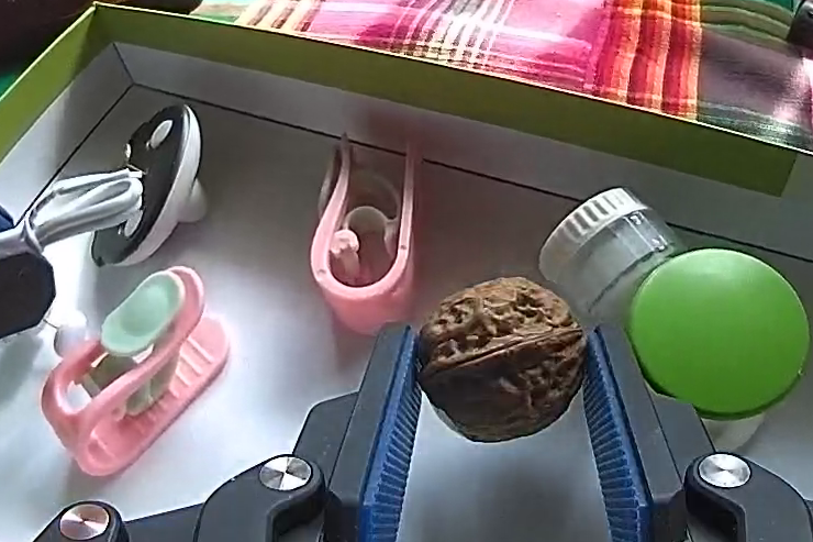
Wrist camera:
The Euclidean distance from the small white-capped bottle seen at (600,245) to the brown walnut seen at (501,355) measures 3.3 cm.
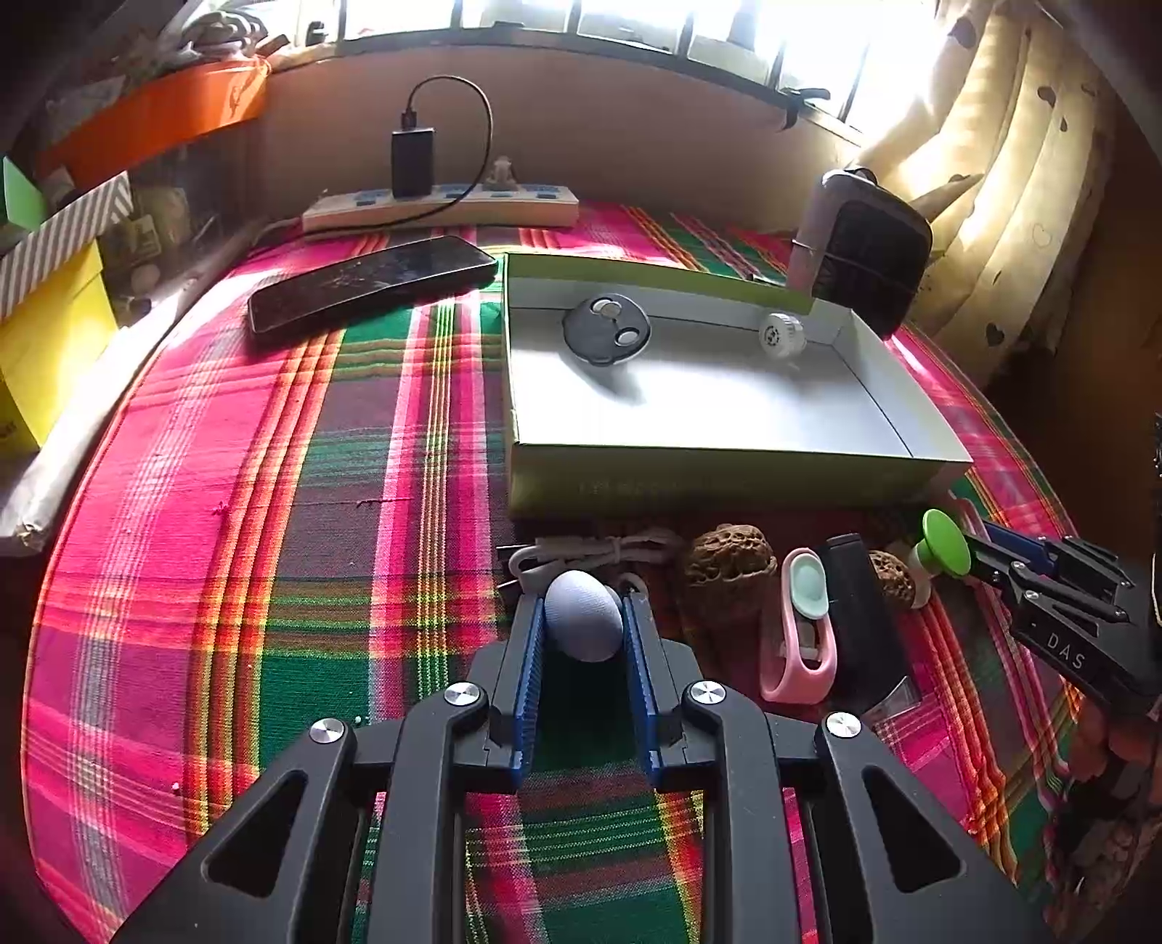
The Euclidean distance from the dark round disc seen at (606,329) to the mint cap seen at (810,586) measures 14.7 cm.
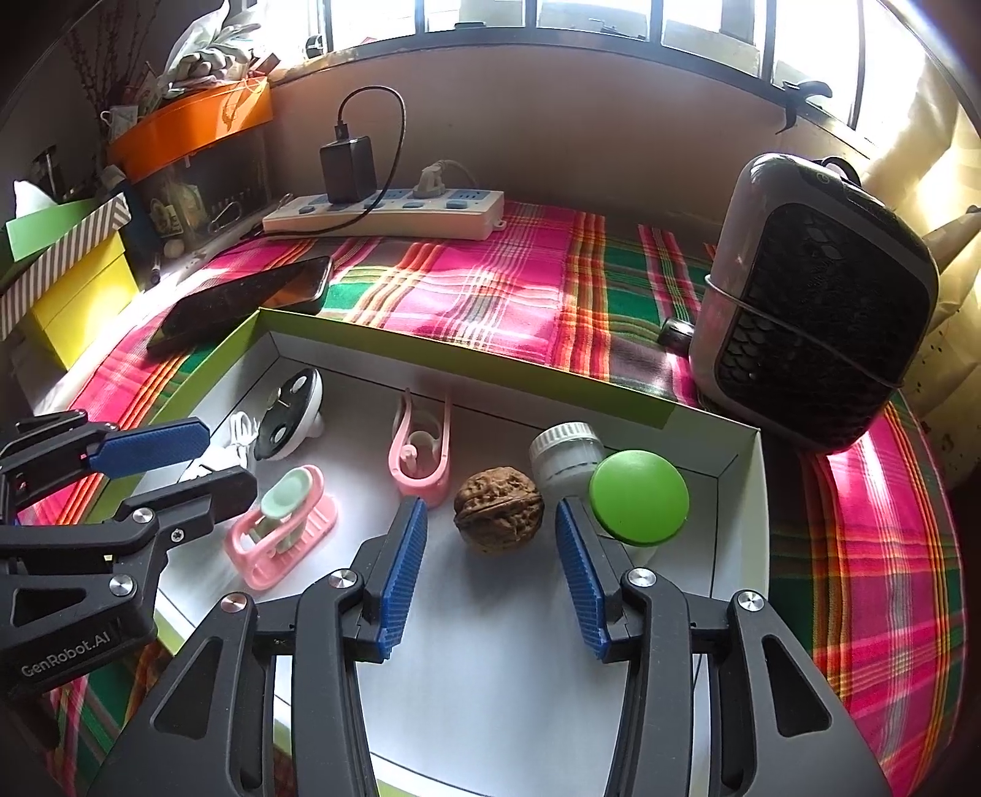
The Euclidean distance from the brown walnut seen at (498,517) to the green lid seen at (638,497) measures 4.3 cm.
